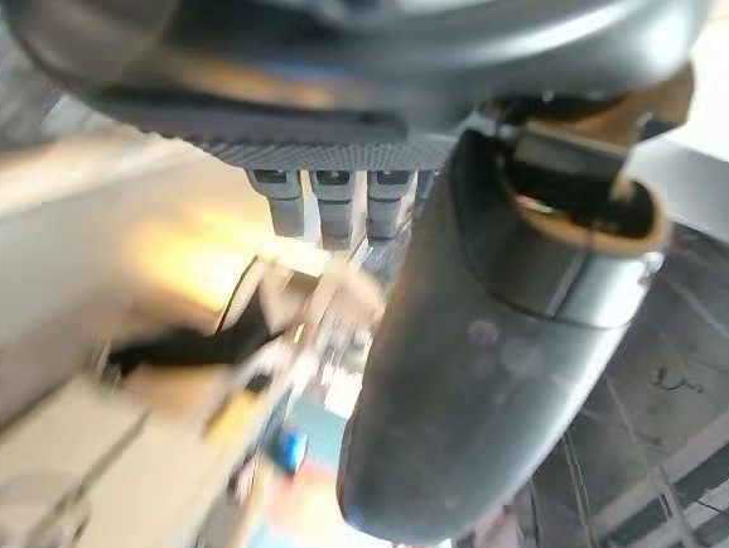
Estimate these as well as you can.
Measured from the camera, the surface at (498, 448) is 2.8 in away.
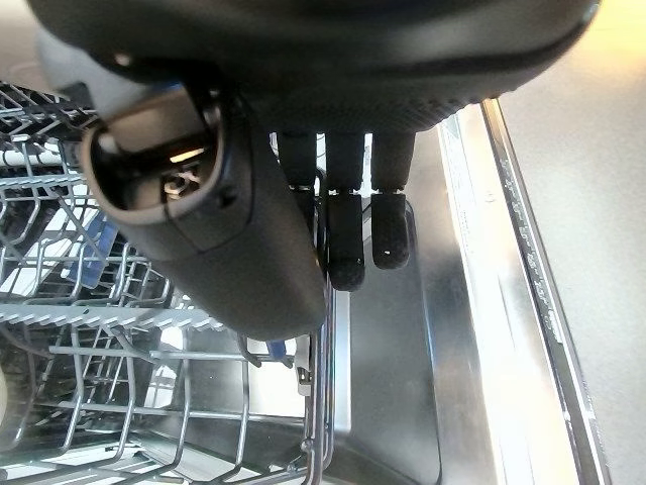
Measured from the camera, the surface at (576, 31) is 1.8 in away.
